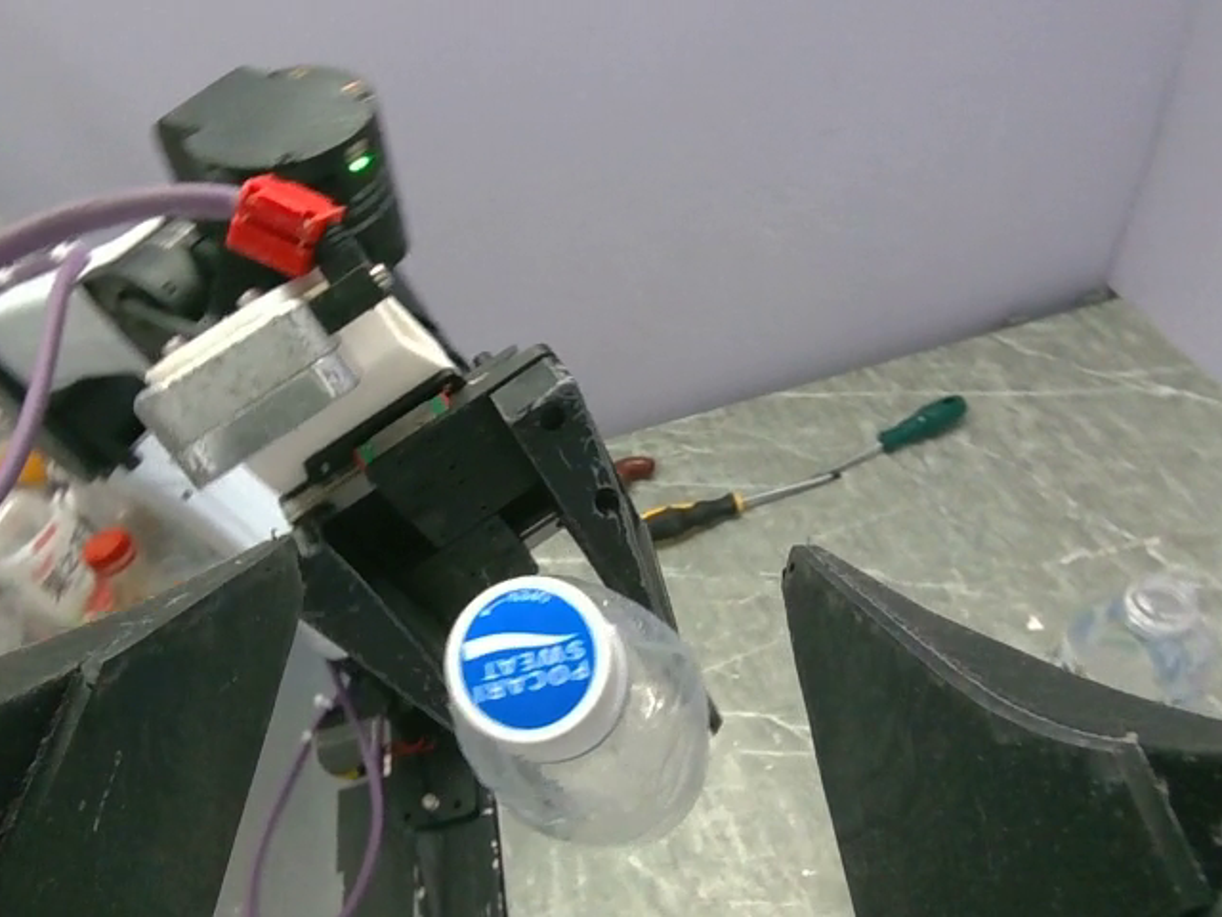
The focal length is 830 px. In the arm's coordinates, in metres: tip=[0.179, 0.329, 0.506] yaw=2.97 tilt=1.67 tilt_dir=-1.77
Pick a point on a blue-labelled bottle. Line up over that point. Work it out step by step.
Blue-labelled bottle: at (575, 677)
Where the gripper would land: (540, 562)
Error right in the picture ≈ 0.004 m
Error up in the picture ≈ -0.019 m
Picture right, in the arm's axes = (cos(yaw), sin(yaw)) = (cos(2.97), sin(2.97)) = (-0.985, 0.171)
Picture up, in the arm's axes = (-sin(yaw), cos(yaw)) = (-0.171, -0.985)
Move = error right · picture right + error up · picture up = 0.004 · (-0.985, 0.171) + (-0.019) · (-0.171, -0.985) = (-0.001, 0.019) m
Goal = tip + move = (0.179, 0.329) + (-0.001, 0.019) = (0.178, 0.348) m
Distance to move = √((-0.001)² + 0.019²) = 0.019 m
Lined up to begin with (within 0.02 m)? 0.019 < 0.02, so yes
